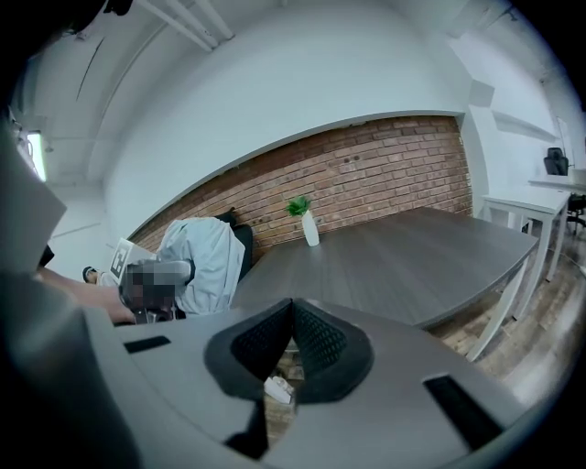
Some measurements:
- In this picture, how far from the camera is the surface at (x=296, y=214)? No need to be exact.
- 77 cm.
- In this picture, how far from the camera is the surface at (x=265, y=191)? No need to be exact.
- 102 cm.
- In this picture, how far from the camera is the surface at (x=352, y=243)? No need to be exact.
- 67 cm.
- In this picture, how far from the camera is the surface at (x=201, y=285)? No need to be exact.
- 14 cm.
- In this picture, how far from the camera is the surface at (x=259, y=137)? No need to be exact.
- 79 cm.
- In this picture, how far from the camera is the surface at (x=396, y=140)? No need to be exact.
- 74 cm.
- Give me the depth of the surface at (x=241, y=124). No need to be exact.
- 78 cm.
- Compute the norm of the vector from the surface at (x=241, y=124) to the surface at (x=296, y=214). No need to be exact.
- 75 cm.
